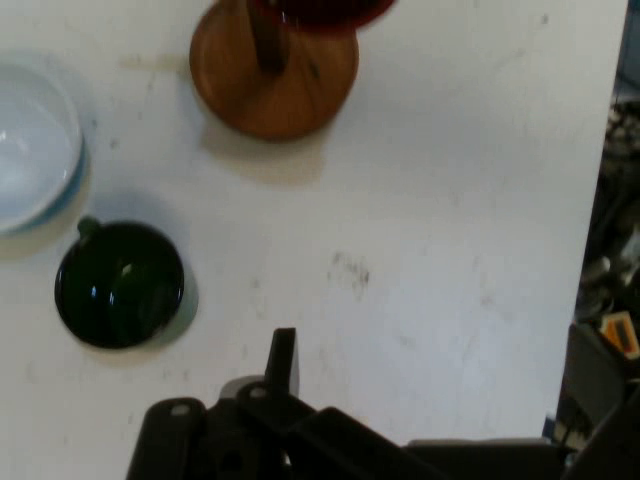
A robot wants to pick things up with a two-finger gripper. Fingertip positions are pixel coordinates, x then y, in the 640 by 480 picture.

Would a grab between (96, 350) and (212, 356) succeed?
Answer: No

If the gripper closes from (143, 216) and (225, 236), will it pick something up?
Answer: No

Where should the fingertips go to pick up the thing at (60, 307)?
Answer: [[129, 293], [166, 222]]

